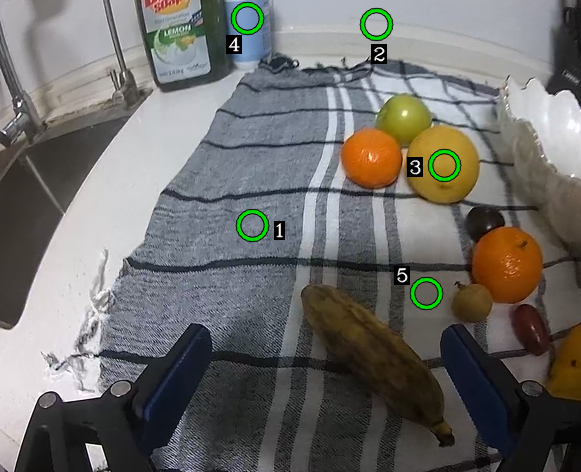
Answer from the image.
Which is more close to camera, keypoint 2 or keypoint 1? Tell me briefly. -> Depth-wise, of keypoint 2 and keypoint 1, the nearer is keypoint 1.
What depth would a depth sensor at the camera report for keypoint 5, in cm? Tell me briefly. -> Seen from the camera, keypoint 5 lies at a depth of 16.1 centimeters.
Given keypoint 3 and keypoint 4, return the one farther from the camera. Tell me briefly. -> Of keypoint 3 and keypoint 4, the one sitting further away is keypoint 4.
